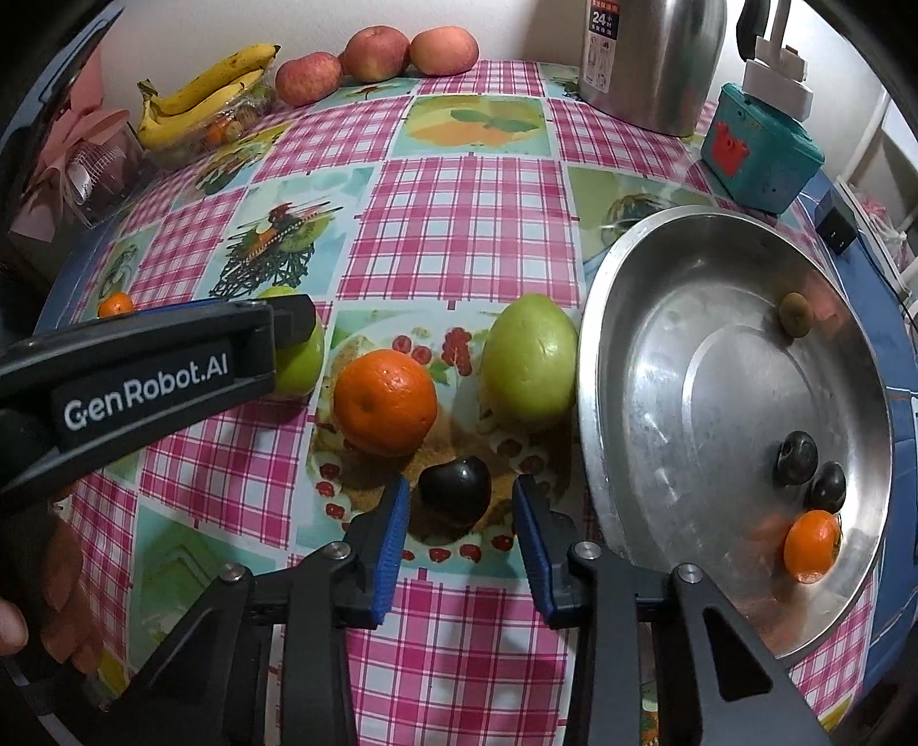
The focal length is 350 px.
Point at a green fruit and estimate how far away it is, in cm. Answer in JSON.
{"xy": [531, 348], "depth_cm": 11.5}
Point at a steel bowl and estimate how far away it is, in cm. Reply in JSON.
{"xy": [693, 381], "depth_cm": 14.1}
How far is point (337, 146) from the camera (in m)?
0.22
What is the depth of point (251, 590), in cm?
6.0
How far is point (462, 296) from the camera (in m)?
0.16
